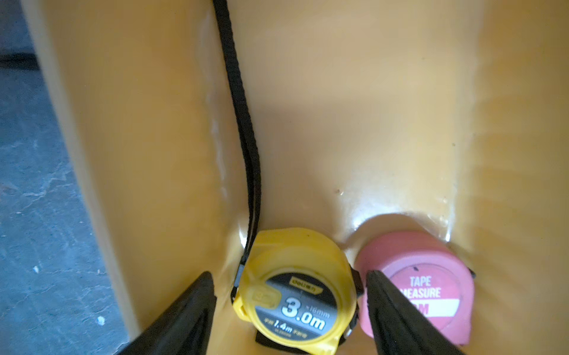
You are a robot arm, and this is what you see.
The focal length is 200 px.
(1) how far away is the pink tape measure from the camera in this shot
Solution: 10.0cm
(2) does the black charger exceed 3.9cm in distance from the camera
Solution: Not found
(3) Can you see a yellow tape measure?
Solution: Yes
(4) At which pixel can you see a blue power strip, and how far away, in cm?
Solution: Not found
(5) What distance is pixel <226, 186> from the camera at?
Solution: 11.5cm
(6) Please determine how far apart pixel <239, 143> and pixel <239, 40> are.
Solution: 4.9cm
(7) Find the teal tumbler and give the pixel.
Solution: Teal tumbler not visible
